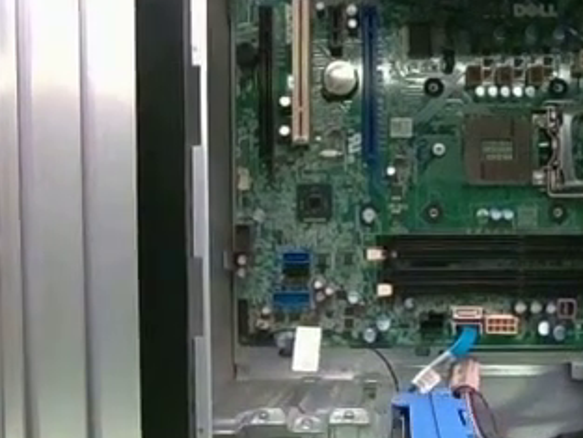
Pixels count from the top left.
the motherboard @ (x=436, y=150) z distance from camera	44 cm
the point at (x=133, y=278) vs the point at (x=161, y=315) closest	The point at (x=161, y=315)
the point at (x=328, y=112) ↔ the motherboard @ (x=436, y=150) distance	7 cm
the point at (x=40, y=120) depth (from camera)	49 cm
